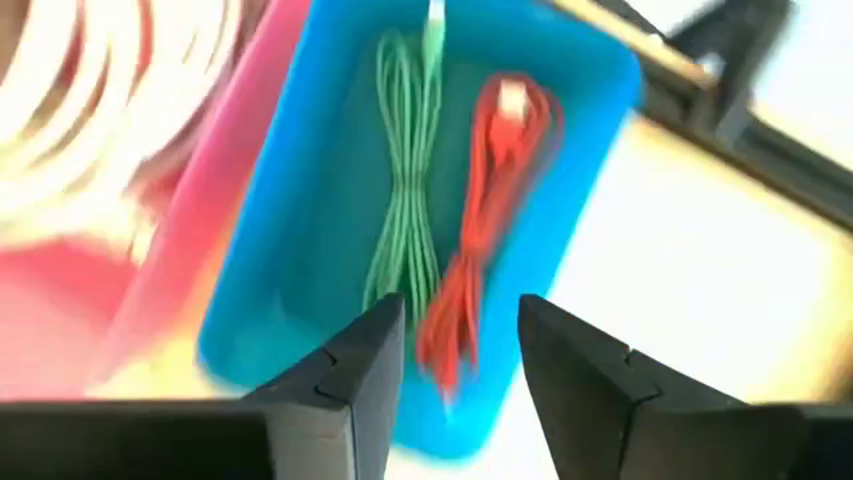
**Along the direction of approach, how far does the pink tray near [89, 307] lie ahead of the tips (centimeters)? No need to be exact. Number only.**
11

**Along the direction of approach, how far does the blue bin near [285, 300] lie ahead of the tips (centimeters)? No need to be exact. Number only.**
10

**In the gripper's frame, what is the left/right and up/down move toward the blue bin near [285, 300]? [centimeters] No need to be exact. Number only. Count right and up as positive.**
-8, -5

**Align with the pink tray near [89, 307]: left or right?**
left

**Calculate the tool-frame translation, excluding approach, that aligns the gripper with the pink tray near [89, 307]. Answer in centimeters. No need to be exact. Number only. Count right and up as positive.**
-20, -6

